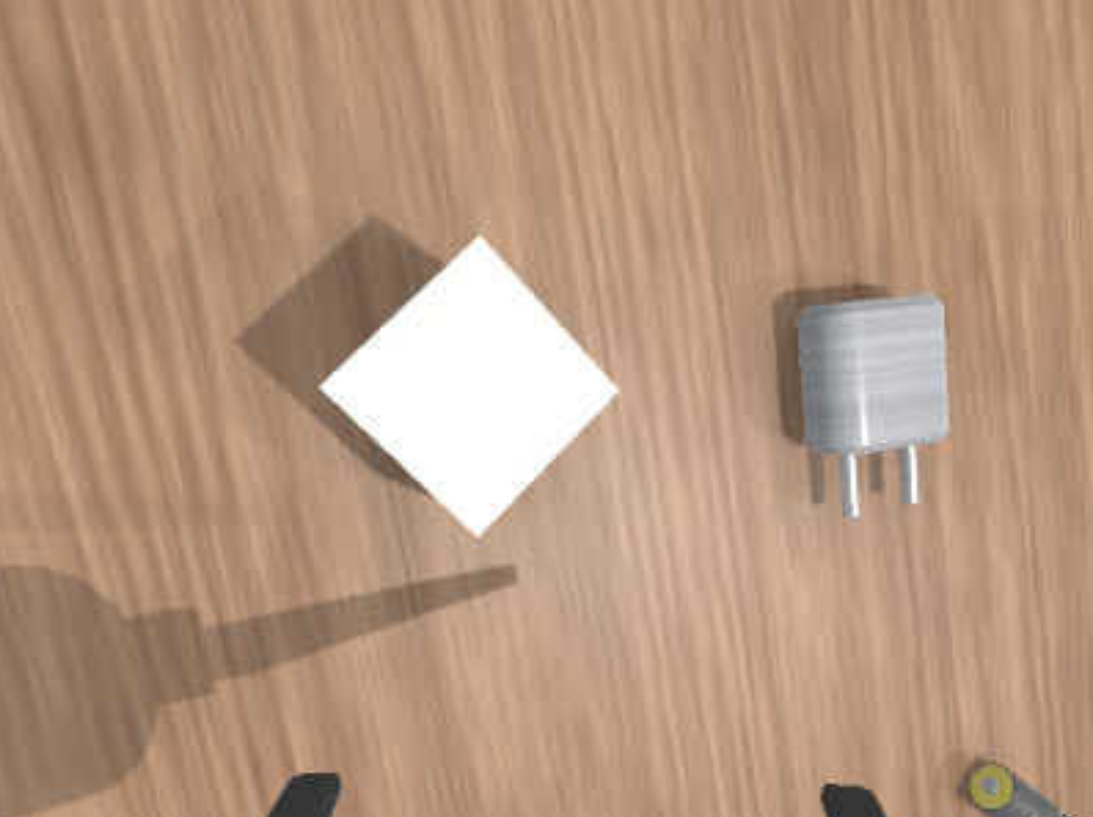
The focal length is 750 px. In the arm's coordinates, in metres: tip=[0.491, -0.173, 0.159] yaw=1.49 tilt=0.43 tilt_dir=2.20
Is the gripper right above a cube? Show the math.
Cube: pixel (472, 386)
Spot straight below the gripper: (484, 632)
Offset right in the picture ~ -0.010 m
Offset up in the picture ~ 0.058 m
Picture right, in the arm's axes = (cos(yaw), sin(yaw)) = (cos(1.49), sin(1.49)) = (0.081, 0.997)
Picture up, in the arm's axes = (-sin(yaw), cos(yaw)) = (-0.997, 0.081)
Move = offset right * picture right + offset up * picture up = -0.010 * (0.081, 0.997) + 0.058 * (-0.997, 0.081) = (-0.059, -0.005) m
Target = tip + move = (0.491, -0.173) + (-0.059, -0.005) = (0.432, -0.178) m
Length of the move = sqrt((-0.059)**2 + (-0.005)**2) = 0.059 m
Lined up (within 0.02 m)? 0.059 >= 0.02, so no
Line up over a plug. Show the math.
Plug: pixel (874, 383)
Spot straight below the gripper: (484, 632)
Offset right in the picture ~ 0.090 m
Offset up in the picture ~ 0.060 m
Picture right, in the arm's axes = (cos(yaw), sin(yaw)) = (cos(1.49), sin(1.49)) = (0.081, 0.997)
Picture up, in the arm's axes = (-sin(yaw), cos(yaw)) = (-0.997, 0.081)
Move = offset right * picture right + offset up * picture up = 0.090 * (0.081, 0.997) + 0.060 * (-0.997, 0.081) = (-0.053, 0.095) m
Target = tip + move = (0.491, -0.173) + (-0.053, 0.095) = (0.438, -0.078) m
Length of the move = sqrt((-0.053)**2 + 0.095**2) = 0.109 m
Lined up to begin with (within 0.02 m)? 0.109 >= 0.02, so no
